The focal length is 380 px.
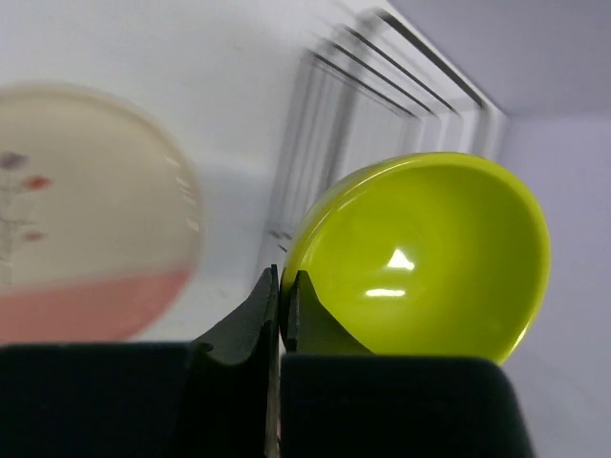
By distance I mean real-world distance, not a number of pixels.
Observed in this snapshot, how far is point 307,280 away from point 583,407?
2.505 feet

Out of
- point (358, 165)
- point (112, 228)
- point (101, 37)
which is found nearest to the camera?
point (101, 37)

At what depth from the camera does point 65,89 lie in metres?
0.261

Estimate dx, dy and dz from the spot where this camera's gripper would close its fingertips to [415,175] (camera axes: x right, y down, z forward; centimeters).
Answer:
(5.2, -4.1, 0.5)

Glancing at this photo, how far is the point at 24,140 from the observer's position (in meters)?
0.252

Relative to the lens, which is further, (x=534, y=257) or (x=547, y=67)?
(x=547, y=67)

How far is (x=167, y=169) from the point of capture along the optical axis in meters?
0.320

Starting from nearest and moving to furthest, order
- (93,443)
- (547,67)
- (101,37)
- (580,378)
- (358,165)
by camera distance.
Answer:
1. (93,443)
2. (101,37)
3. (358,165)
4. (547,67)
5. (580,378)

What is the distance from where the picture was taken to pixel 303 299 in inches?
4.27

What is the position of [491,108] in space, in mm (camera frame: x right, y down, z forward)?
(340, -224, 674)

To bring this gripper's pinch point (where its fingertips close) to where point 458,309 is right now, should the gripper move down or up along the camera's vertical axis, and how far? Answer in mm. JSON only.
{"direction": "down", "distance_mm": 20}

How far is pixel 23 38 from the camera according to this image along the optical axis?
9.57 inches

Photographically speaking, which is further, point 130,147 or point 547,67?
point 547,67

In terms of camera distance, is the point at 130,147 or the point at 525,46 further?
the point at 525,46

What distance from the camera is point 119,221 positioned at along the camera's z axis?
0.305 meters

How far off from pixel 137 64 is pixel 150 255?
6.16 inches

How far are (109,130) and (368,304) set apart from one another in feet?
0.775

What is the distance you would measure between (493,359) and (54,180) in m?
0.299

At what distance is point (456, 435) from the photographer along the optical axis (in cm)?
2.8

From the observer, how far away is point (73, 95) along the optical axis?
0.264m

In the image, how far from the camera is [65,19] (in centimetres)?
25.4

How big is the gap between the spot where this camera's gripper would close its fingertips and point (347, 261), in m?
0.036

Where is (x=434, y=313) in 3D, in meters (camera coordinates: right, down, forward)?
(0.064, 0.040, 0.182)

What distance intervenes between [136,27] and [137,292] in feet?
0.709

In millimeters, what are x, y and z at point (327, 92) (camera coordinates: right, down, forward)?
(27, -156, 417)

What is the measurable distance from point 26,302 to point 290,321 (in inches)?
10.75

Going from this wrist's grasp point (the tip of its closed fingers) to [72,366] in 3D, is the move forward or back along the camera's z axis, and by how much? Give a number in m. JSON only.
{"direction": "back", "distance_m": 0.117}
